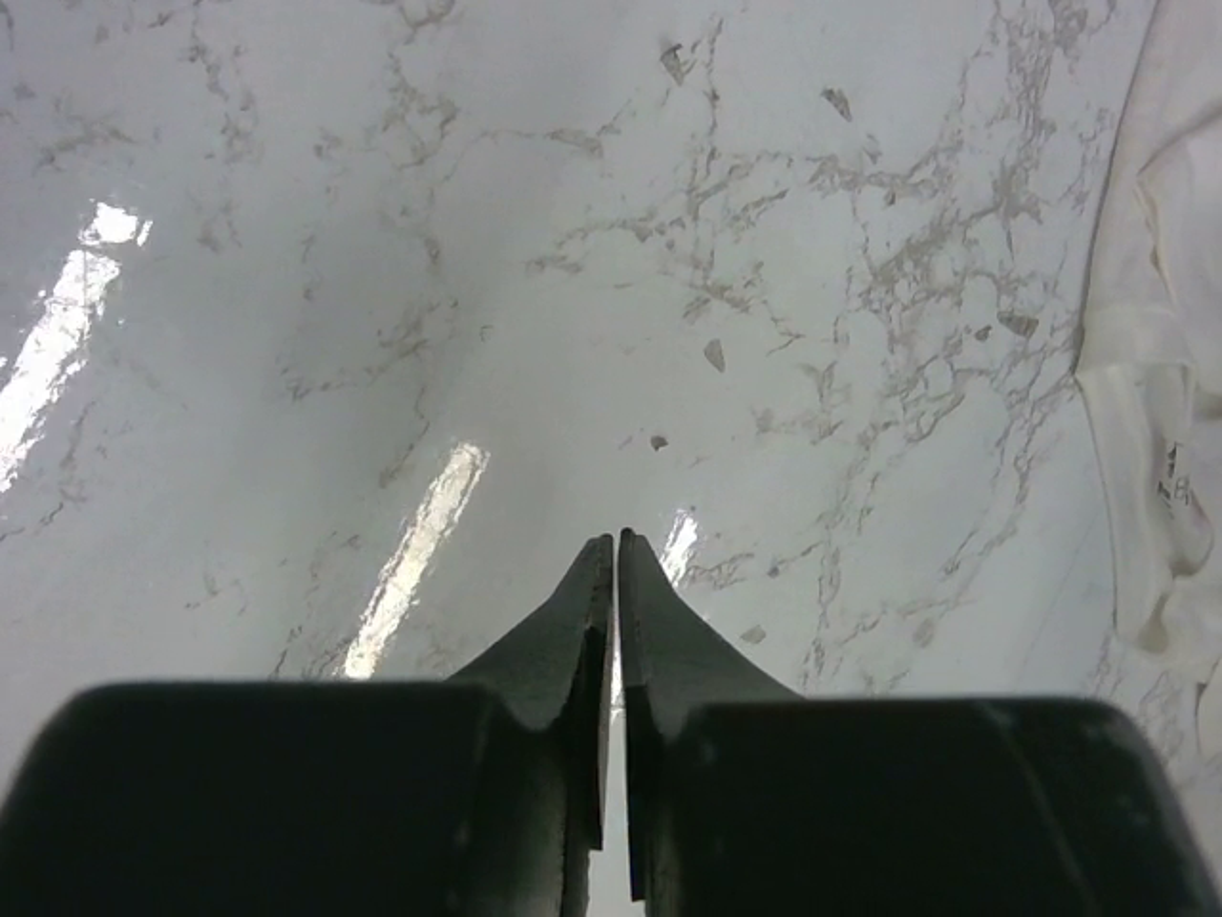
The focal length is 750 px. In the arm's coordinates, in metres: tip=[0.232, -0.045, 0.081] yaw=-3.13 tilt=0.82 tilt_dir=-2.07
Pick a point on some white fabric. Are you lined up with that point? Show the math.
White fabric: at (1152, 348)
Where the gripper would land if it went straight down: (495, 483)
Gap right in the image ≈ 0.321 m
Gap up in the image ≈ 0.032 m
Image right, in the arm's axes = (cos(yaw), sin(yaw)) = (cos(-3.13), sin(-3.13)) = (-1.000, -0.012)
Image up, in the arm's axes = (-sin(yaw), cos(yaw)) = (0.012, -1.000)
Move = gap right × image right + gap up × image up = 0.321 × (-1.000, -0.012) + 0.032 × (0.012, -1.000) = (-0.321, -0.036) m
Target = tip + move = (0.232, -0.045) + (-0.321, -0.036) = (-0.089, -0.081) m
Length of the move = √((-0.321)² + (-0.036)²) = 0.323 m
Lined up (within 0.02 m)? 0.323 ≥ 0.02, so no
